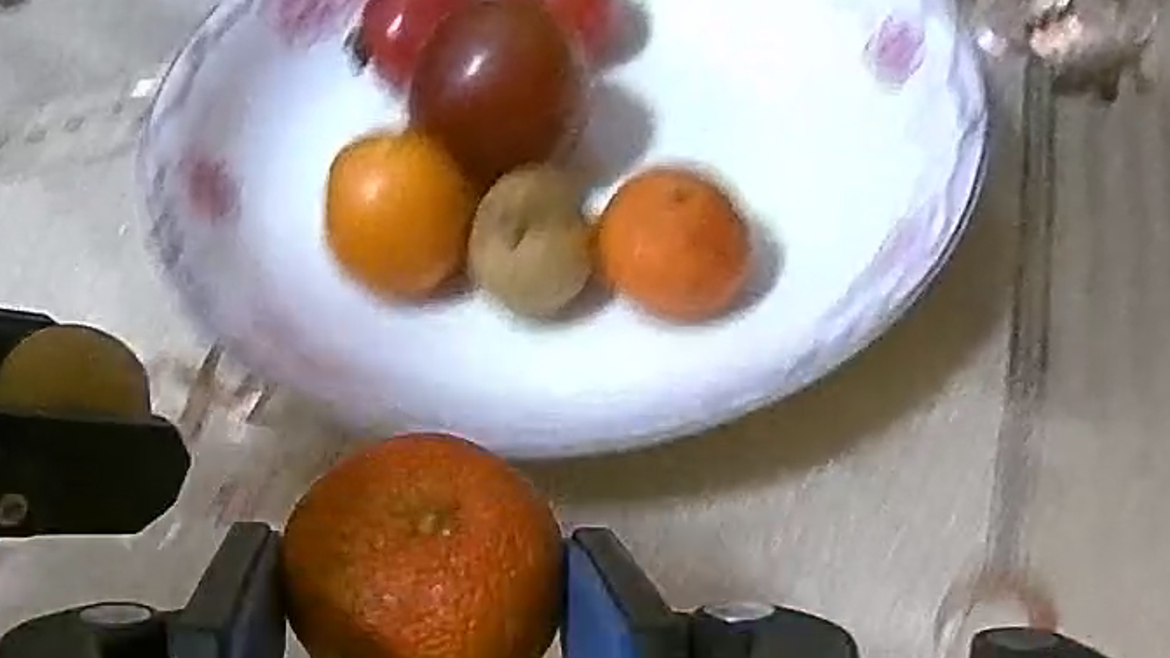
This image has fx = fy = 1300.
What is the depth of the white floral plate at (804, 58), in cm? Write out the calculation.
True size ≈ 17.8 cm
Opposite edges: (148, 228), (983, 81)
Size in pixels = √((983 − 148)² + (228 − 81)²) = 848 px
Distance from the camera = focal length × true size ÷ size in pixels = 1300 × 17.8 ÷ 848 = 27.3 cm
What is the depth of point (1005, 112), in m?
0.291
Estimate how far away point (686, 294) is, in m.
0.249
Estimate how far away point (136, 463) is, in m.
0.168
